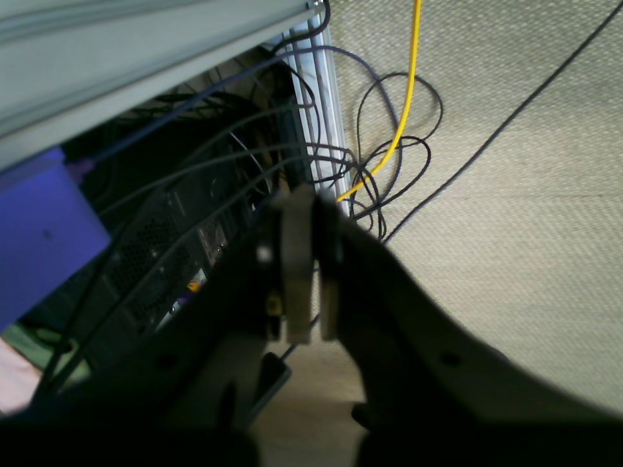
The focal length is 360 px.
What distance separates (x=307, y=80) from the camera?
17.87 inches

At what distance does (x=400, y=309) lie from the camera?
0.068 metres

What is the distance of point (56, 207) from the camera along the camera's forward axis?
0.129 m

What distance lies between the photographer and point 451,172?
55.2 cm

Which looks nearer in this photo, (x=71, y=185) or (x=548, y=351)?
(x=71, y=185)

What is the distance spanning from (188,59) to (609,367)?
92.8 centimetres

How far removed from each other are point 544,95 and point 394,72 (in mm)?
196

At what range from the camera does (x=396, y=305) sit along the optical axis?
70mm

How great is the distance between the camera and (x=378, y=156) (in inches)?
22.09

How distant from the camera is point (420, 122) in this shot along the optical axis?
518 millimetres

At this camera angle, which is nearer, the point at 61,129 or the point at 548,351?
the point at 61,129

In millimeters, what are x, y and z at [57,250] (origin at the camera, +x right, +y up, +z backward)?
(-93, -6, -130)

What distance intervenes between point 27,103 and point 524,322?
80.4 cm

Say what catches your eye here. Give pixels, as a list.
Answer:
- dark computer case (167, 253)

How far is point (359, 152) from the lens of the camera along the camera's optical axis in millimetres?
559

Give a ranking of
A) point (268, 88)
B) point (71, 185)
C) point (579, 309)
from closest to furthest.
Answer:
point (71, 185) → point (268, 88) → point (579, 309)

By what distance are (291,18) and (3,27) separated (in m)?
0.258

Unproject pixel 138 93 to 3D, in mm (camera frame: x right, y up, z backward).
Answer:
(-85, 69, -174)
